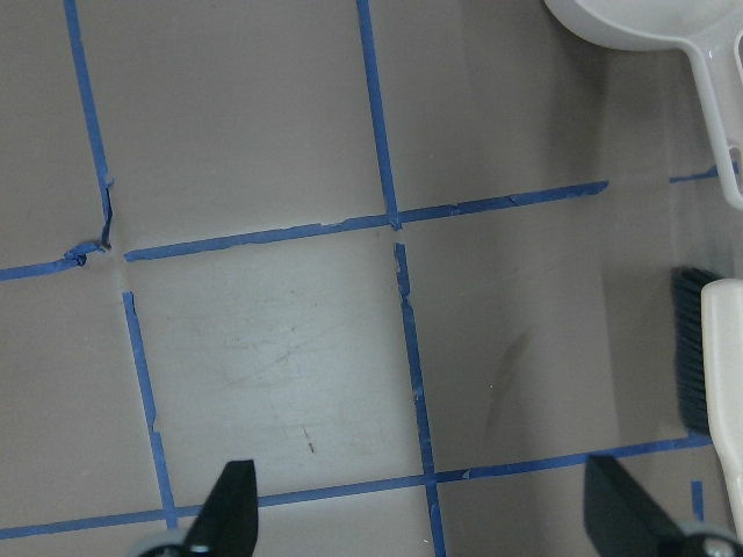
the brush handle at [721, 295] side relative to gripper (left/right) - Right
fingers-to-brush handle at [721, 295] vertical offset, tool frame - Up by 0.017 meters
